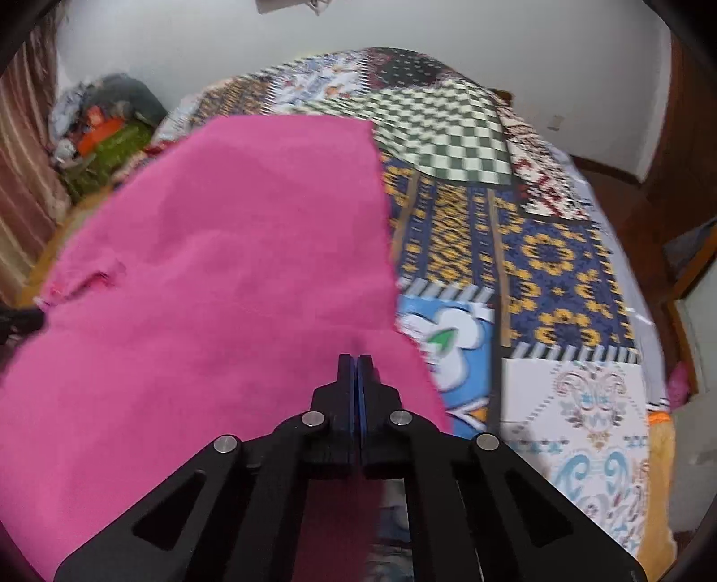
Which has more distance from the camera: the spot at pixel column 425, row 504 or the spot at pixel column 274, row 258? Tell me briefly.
It would be the spot at pixel column 274, row 258.
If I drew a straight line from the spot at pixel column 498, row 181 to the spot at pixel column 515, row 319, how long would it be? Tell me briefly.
Looks like 14.3 cm.
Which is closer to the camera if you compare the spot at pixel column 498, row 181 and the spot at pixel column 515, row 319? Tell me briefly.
the spot at pixel column 515, row 319
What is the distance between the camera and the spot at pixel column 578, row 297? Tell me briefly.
Its depth is about 13.3 cm.
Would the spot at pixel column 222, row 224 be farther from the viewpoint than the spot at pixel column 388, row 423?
yep
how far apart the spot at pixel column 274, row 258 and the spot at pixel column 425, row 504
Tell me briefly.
13.9 cm or so.
